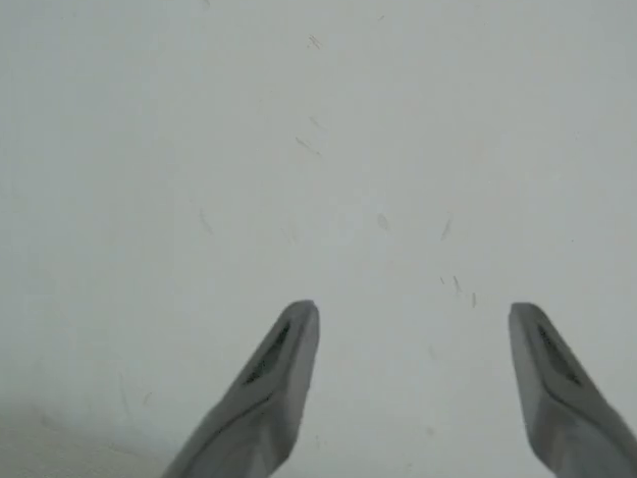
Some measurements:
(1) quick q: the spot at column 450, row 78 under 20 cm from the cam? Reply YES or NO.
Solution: NO
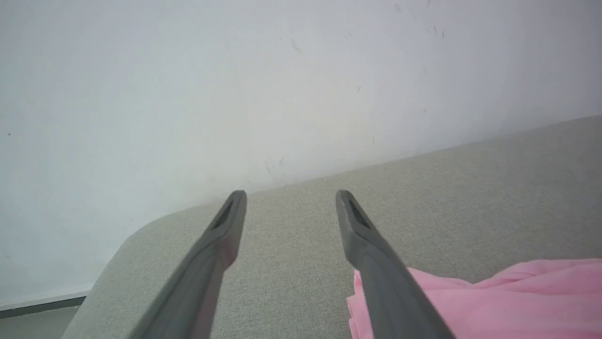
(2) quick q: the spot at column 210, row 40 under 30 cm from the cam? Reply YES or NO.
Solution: NO
